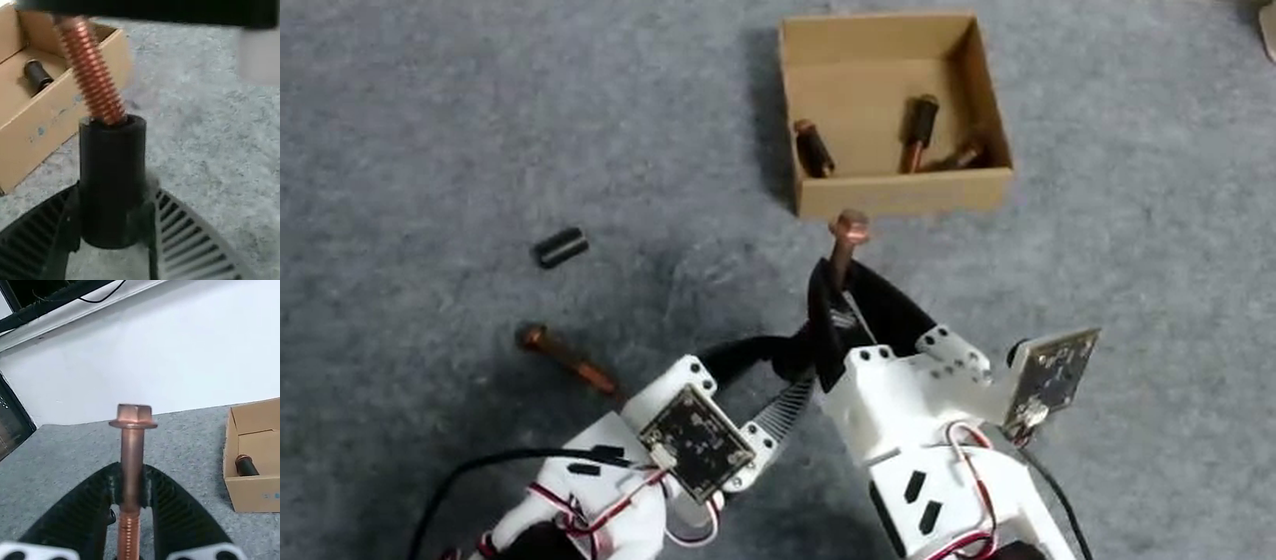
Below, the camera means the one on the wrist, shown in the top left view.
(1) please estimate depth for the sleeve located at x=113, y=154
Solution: Depth: 11.0 centimetres.
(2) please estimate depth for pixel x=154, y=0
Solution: Depth: 6.9 centimetres.
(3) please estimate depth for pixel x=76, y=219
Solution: Depth: 12.2 centimetres.
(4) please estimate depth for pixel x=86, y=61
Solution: Depth: 10.7 centimetres.
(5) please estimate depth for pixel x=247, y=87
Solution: Depth: 34.3 centimetres.
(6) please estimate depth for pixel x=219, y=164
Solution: Depth: 28.7 centimetres.
